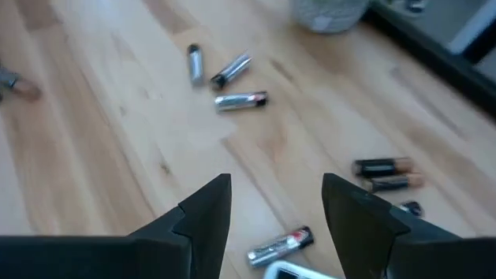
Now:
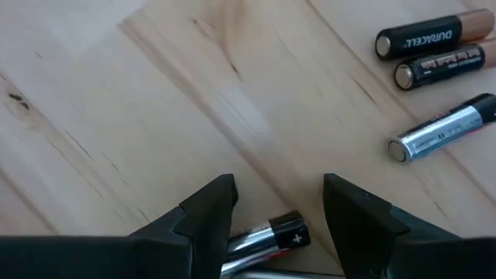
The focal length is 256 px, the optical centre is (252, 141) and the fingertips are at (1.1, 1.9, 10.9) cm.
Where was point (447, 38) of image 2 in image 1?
[389, 169]
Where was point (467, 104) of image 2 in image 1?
[401, 204]
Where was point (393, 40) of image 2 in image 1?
[361, 166]
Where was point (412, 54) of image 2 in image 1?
[371, 175]
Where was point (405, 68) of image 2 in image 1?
[369, 181]
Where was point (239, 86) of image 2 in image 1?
[279, 180]
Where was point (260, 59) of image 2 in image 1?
[291, 168]
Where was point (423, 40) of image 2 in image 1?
[376, 168]
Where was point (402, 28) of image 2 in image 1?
[365, 161]
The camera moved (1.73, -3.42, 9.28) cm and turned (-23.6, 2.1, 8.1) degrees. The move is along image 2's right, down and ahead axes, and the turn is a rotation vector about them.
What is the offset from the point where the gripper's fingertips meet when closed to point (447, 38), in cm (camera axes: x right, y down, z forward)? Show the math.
Same point in image 1: (389, 169)
Lens distortion: small
With the camera's turn undone = (389, 169) rotated by (23.6, -2.1, -8.1) degrees = (379, 42)
Disparity in x = 379 - 447 = -68 px
Pixels from centre = 379 - 252 = 127 px
Depth = (focal length × move right - pixels from centre × move ahead) / disparity = (256 × 1.73 - 127 × 9.28) / (-68) = (442.88 - 1178.56) / (-68) = -735.68 / (-68) = 10.8 cm
Right of the camera = (x - centre x) × depth / focal length = (447 - 252) × 10.8 / 256 = 8.2 cm
Down from the camera = (y - centre y) × depth / focal length = (38 - 141) × 10.8 / 256 = -4.3 cm
Offset = (right, down, depth) - fingertips = (8.2, -4.3, 10.8) - (1.1, 1.9, 10.9) = (7.1, -6.2, -0.1) cm
Would the fingertips close on that exact spot? no
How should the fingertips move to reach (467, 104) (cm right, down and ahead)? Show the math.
Same point in image 1: (401, 204)
Lens distortion: small
With the camera's turn undone = (401, 204) rotated by (23.6, -2.1, -8.1) degrees = (389, 76)
Disparity in x = 389 - 467 = -78 px
Pixels from centre = 389 - 252 = 137 px
Depth = (focal length × move right - pixels from centre × move ahead) / disparity = (256 × 1.73 - 137 × 9.28) / (-78) = (442.88 - 1271.36) / (-78) = -828.48 / (-78) = 10.6 cm
Right of the camera = (x - centre x) × depth / focal length = (467 - 252) × 10.6 / 256 = 8.9 cm
Down from the camera = (y - centre y) × depth / focal length = (104 - 141) × 10.6 / 256 = -1.5 cm
Offset = (right, down, depth) - fingertips = (8.9, -1.5, 10.6) - (1.1, 1.9, 10.9) = (7.8, -3.4, -0.3) cm
Would the fingertips close on that exact spot? no
